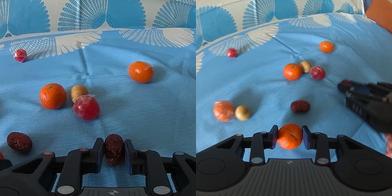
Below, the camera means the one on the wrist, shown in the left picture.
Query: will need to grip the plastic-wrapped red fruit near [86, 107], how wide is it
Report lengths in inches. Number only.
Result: 1.3
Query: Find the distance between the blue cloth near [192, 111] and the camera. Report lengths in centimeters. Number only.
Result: 20.4
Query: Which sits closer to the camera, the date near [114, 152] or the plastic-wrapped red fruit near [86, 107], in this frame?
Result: date
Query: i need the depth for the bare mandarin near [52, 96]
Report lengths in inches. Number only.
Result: 7.9
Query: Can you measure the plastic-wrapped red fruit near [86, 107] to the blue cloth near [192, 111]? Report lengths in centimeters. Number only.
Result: 13.9
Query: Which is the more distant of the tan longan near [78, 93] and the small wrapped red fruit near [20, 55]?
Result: small wrapped red fruit
